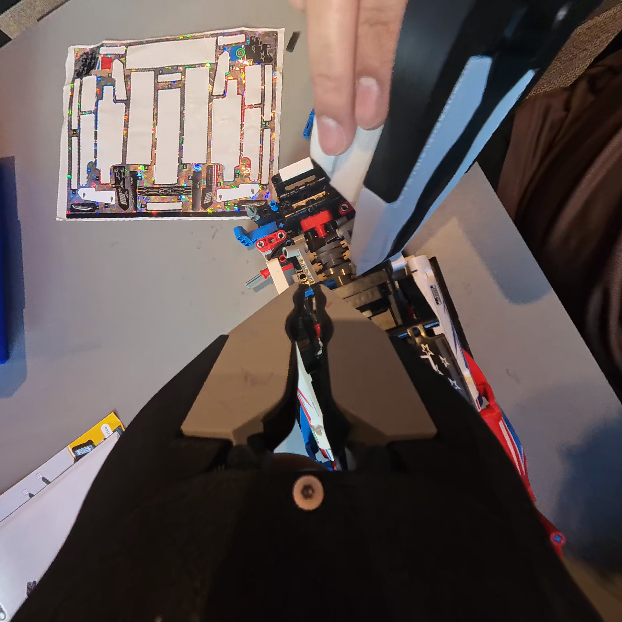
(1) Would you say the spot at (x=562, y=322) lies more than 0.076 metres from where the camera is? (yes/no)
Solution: Yes
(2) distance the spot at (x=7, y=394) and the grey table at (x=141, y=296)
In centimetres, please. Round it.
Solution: 16
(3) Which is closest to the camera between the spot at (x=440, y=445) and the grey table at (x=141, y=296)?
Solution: spot at (x=440, y=445)
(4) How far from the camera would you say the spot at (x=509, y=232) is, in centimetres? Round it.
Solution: 19
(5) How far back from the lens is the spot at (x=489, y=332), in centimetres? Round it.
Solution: 19
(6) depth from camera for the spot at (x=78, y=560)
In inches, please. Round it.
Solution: 2
